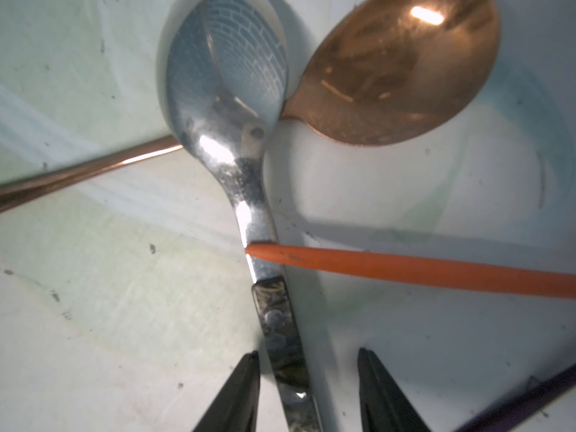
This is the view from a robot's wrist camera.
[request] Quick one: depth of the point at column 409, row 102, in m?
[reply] About 0.072 m.
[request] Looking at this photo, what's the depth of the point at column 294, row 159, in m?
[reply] 0.088 m, roughly.
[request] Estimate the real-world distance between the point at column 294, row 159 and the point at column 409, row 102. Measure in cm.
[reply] Looks like 4.0 cm.
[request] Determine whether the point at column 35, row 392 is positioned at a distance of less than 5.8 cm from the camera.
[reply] no
